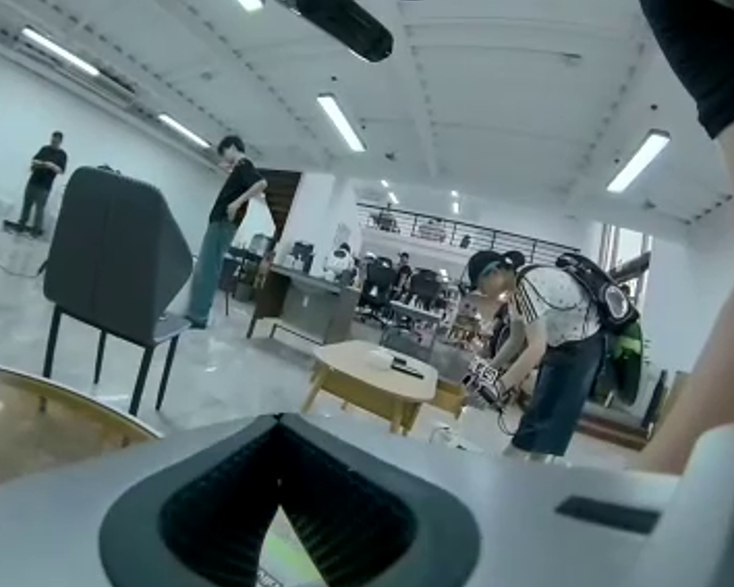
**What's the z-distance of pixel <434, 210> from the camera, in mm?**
Looks like 4948 mm.

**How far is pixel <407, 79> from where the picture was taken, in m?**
About 2.611 m from the camera.

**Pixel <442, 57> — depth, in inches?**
It's roughly 94.7 in from the lens.

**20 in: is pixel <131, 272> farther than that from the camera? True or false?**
True.

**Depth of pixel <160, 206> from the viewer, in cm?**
60.3 cm or so.

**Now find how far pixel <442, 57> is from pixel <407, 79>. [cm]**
That's roughly 38.5 cm.

